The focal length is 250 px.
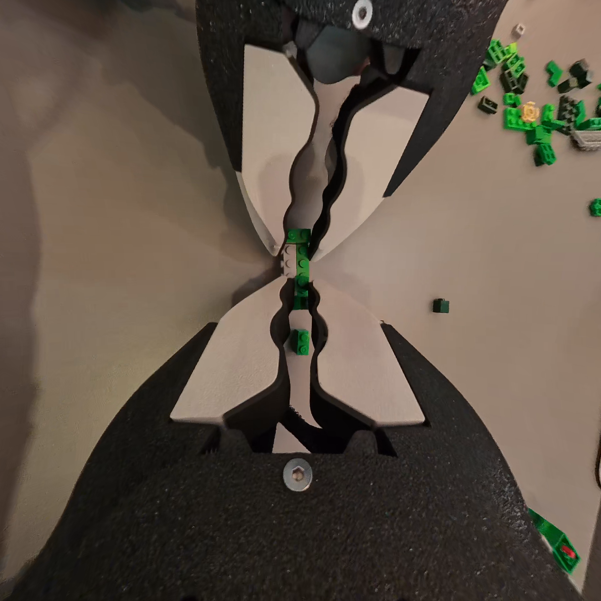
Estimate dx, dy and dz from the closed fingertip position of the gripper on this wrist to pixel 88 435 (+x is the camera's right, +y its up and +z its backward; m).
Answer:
(-0.122, -0.088, -0.002)

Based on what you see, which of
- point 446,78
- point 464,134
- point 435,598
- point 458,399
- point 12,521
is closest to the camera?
point 435,598

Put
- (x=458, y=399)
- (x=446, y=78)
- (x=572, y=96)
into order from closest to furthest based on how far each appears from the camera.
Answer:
(x=458, y=399) → (x=446, y=78) → (x=572, y=96)

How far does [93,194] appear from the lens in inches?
5.65

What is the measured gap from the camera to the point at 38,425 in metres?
0.139

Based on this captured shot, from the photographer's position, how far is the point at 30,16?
0.135 m

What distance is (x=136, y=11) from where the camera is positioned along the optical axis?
0.483 feet

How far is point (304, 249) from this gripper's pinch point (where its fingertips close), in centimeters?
2.5

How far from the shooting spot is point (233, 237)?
163mm

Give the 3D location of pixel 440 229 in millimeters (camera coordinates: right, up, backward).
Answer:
(113, 57, -204)

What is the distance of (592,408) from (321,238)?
0.335 meters

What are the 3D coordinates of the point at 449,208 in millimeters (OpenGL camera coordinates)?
(121, 75, -205)

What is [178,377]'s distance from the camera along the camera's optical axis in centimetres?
7.3

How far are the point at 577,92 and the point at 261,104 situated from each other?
13.30 inches

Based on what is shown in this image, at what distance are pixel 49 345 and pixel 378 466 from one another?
7.02 inches

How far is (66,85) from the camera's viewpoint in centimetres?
13.9

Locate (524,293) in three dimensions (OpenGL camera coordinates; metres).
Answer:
(0.202, 0.006, -0.227)

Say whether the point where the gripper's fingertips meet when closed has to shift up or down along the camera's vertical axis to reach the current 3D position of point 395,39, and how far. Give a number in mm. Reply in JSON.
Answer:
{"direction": "up", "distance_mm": 71}

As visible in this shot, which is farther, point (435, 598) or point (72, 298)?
point (72, 298)

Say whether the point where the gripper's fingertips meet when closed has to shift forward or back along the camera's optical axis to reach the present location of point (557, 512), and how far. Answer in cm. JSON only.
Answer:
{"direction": "forward", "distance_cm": 9.9}

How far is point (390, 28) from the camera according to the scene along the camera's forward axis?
76mm

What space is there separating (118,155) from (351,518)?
196mm

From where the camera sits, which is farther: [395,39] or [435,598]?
[395,39]

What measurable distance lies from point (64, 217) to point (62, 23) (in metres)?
0.106

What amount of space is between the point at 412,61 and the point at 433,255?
0.142m

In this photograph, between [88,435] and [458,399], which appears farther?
[88,435]

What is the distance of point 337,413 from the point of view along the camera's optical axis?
2.65 inches
